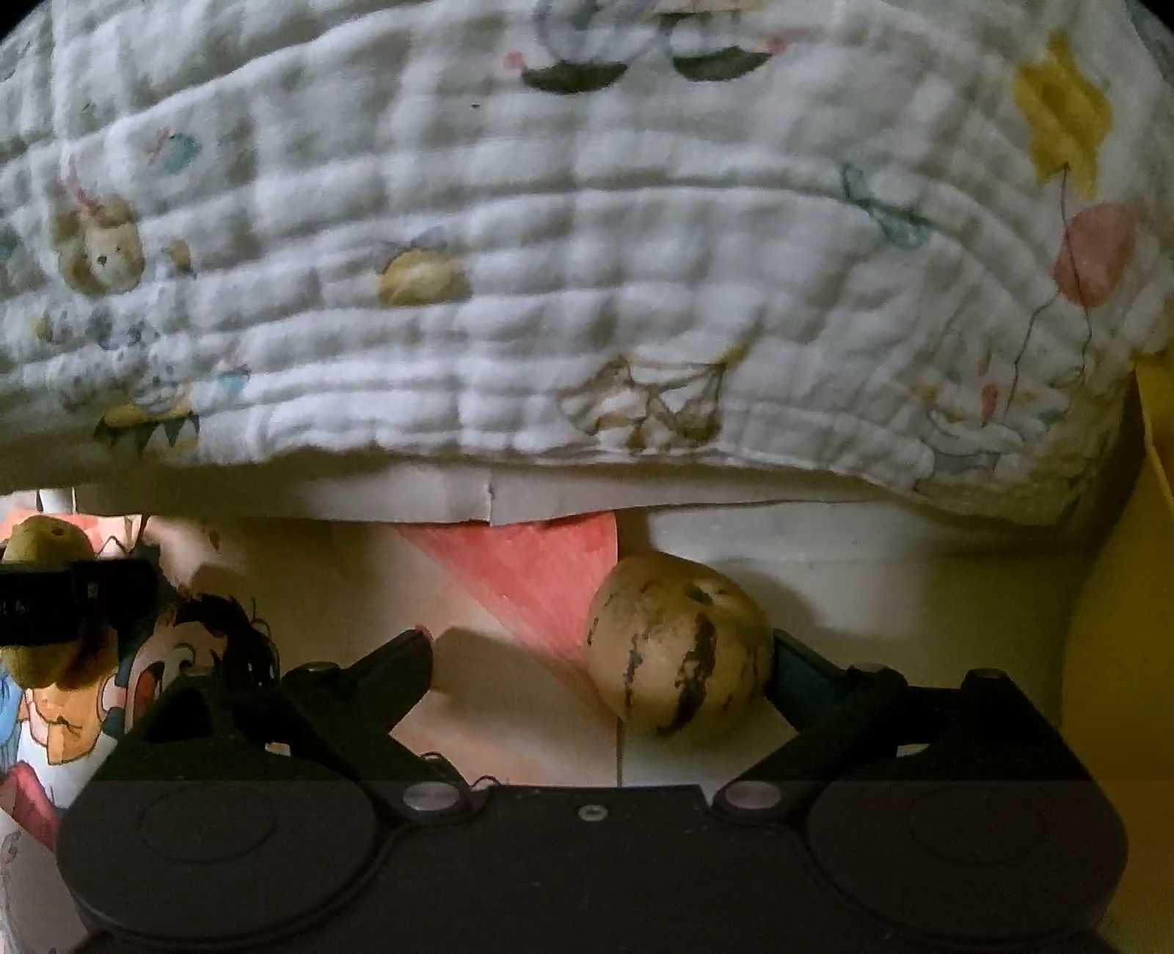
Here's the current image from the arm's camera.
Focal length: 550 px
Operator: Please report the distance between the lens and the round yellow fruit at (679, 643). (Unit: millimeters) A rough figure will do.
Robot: 119
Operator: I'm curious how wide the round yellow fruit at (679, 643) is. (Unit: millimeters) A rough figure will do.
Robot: 45
